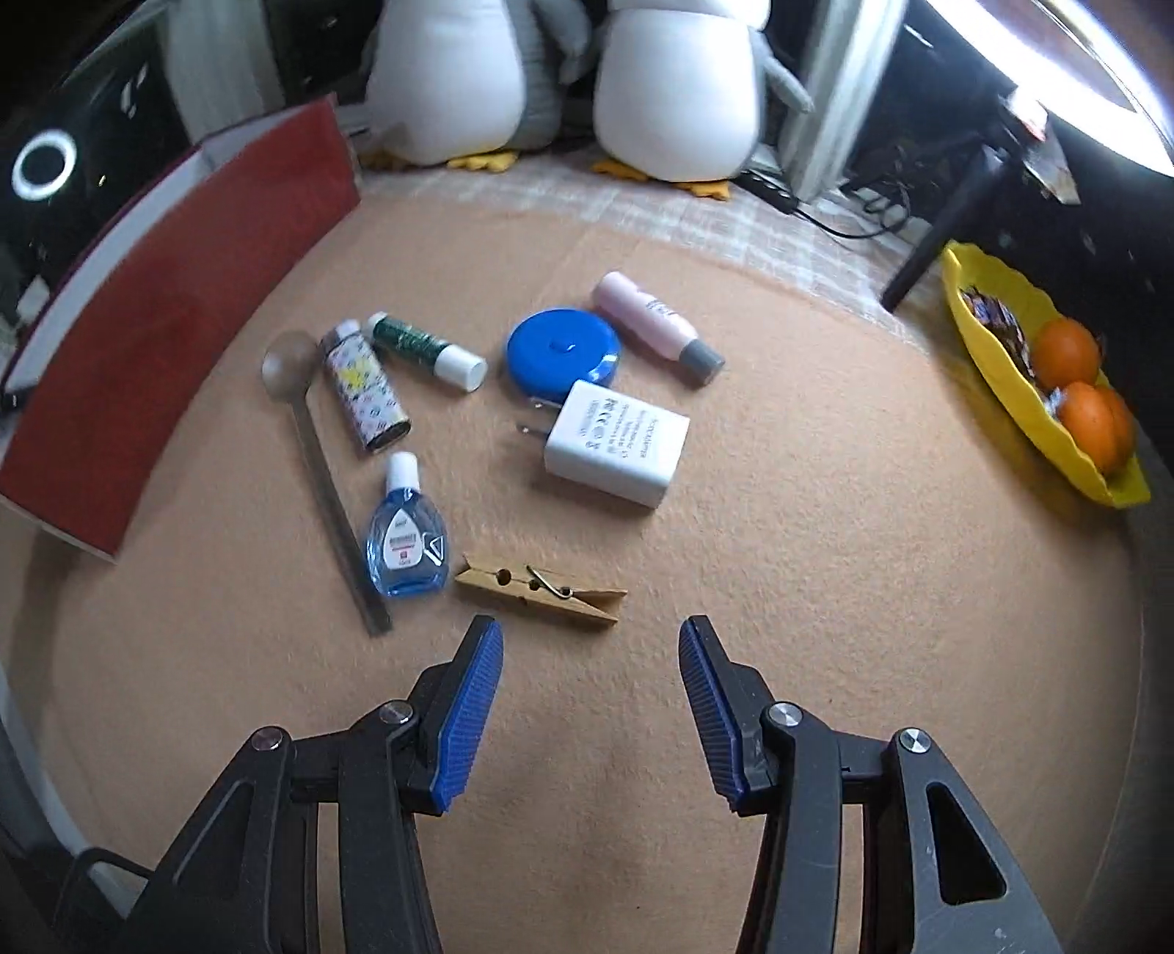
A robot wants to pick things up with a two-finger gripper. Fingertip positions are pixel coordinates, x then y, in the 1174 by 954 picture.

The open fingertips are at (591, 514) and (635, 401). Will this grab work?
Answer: Yes

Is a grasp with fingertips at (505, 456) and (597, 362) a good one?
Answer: No

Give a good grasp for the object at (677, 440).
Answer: [[630, 382], [631, 553]]

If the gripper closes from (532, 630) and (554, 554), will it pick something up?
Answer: Yes

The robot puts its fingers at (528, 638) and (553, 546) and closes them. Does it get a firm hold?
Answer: Yes

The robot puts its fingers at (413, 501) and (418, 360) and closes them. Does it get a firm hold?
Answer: No

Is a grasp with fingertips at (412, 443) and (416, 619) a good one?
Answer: Yes

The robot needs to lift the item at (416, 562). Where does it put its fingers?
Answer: [[348, 539], [473, 509]]

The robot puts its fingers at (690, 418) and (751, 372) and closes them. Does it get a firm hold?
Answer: No

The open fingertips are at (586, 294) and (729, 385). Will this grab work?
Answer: Yes

